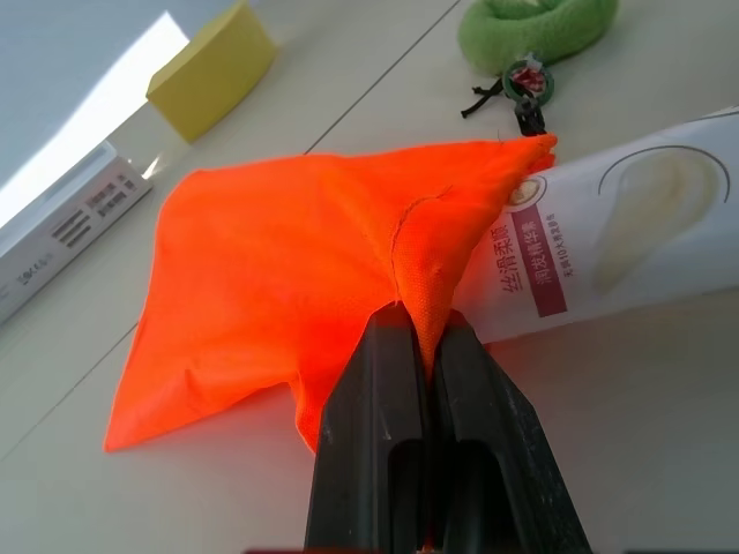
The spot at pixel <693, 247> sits 9.7 centimeters from the camera.
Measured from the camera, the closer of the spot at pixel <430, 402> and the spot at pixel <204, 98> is the spot at pixel <430, 402>.
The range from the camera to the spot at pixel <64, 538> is 16.7 centimeters.
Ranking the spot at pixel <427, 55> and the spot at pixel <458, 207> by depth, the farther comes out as the spot at pixel <427, 55>.
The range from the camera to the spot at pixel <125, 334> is 24.8 centimeters.
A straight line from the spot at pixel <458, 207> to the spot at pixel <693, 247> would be 5.1 centimeters long.
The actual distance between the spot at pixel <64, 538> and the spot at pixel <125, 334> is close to 10.6 centimeters.
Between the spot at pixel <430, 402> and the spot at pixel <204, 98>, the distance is 38.0 centimeters.
